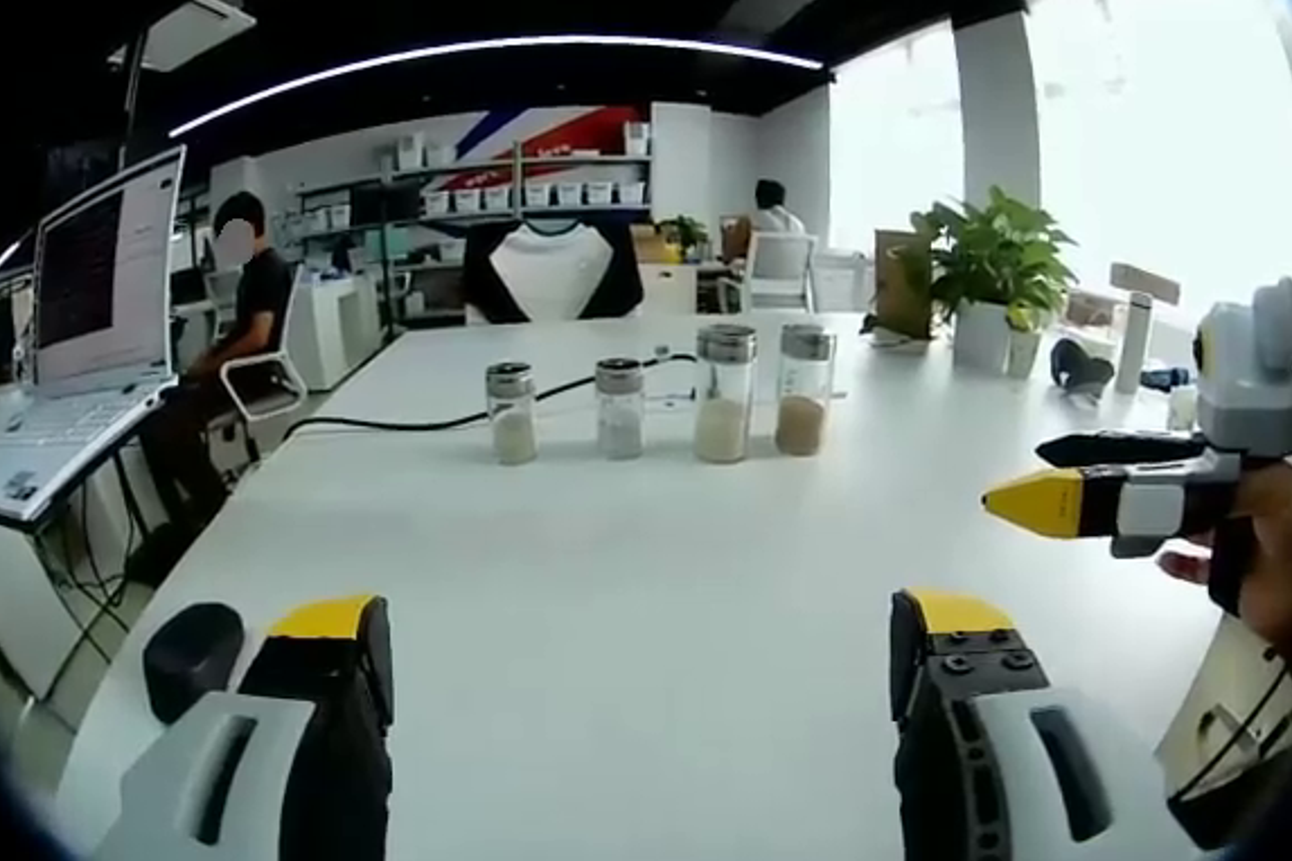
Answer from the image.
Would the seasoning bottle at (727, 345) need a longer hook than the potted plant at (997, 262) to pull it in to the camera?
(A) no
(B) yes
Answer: A
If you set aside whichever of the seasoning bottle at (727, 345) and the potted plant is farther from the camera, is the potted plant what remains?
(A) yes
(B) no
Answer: B
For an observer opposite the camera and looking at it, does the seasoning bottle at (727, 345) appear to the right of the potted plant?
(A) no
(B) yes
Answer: B
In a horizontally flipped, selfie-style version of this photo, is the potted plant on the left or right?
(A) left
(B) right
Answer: A
